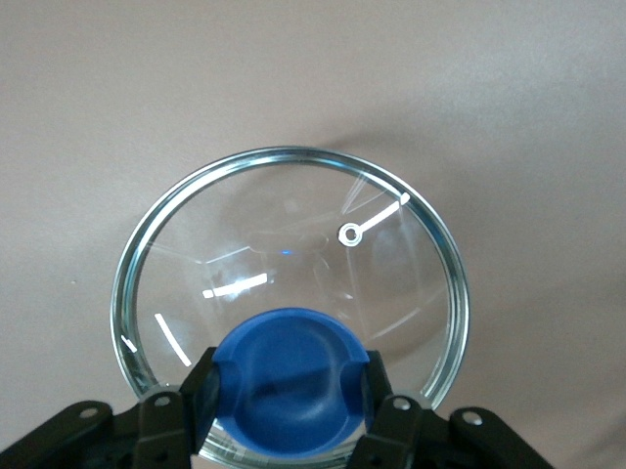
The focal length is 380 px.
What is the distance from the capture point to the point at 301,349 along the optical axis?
0.142 meters

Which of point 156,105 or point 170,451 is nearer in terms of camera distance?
point 170,451

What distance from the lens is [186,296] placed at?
0.276 m

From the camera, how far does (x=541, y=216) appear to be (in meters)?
0.290

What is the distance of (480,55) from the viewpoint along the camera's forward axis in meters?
0.268

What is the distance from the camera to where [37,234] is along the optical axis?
274 millimetres

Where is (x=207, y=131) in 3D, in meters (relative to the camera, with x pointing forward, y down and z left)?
(0.268, -0.076, 0.077)

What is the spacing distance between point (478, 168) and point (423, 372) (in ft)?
0.536

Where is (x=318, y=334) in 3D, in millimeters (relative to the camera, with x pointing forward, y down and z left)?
(142, 36, -1)

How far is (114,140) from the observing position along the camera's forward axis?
266 millimetres

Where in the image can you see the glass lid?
[284,253]

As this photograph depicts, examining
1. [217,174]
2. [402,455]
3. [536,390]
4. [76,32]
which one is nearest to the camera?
[402,455]

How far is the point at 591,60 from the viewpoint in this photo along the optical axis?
27.2cm

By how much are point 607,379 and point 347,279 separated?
0.242 meters

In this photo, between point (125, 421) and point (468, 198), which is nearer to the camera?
point (125, 421)

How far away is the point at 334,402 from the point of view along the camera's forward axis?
141 mm

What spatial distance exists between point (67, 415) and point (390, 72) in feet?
0.862

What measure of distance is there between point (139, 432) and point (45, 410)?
0.915 feet
